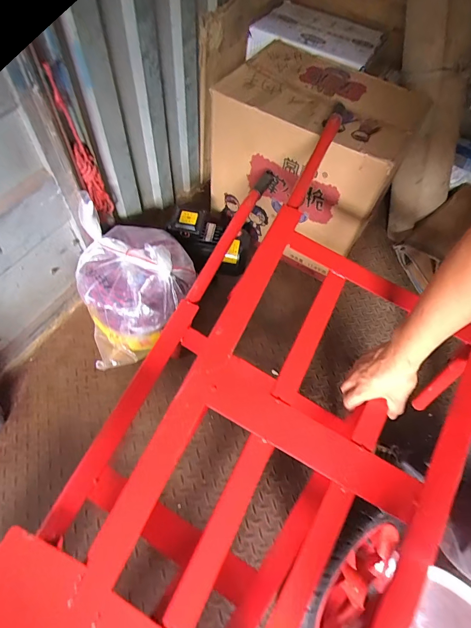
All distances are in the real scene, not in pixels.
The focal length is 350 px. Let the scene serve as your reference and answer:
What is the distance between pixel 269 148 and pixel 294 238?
58.9 cm

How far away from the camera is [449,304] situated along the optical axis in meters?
0.45

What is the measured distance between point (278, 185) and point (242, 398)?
0.78 m

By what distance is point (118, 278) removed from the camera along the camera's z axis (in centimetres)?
103.9

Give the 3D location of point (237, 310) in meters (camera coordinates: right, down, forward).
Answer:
(0.003, -0.006, 0.620)

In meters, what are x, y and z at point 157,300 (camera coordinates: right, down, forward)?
(-0.231, -0.040, 1.046)

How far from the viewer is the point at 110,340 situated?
1.11 m

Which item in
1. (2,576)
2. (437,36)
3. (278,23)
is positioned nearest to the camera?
(2,576)

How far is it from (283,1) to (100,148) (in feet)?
3.06

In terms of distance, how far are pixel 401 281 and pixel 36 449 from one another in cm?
138.0

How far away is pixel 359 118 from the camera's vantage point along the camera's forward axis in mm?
1000

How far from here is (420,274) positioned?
1.19 metres

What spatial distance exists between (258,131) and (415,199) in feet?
2.13

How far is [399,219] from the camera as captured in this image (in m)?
1.34

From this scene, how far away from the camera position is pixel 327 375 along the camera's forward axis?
1143mm

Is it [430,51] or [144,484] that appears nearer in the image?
[144,484]

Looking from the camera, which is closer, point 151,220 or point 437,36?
point 437,36

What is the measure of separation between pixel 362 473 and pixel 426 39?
4.098 feet

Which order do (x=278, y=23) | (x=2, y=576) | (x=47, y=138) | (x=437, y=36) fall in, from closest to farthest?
(x=2, y=576) → (x=47, y=138) → (x=437, y=36) → (x=278, y=23)

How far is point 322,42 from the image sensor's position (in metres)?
1.22

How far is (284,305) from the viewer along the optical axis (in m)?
1.24

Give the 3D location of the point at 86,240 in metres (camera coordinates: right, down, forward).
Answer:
(-0.460, -0.227, 1.088)

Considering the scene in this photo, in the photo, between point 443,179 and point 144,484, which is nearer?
point 144,484
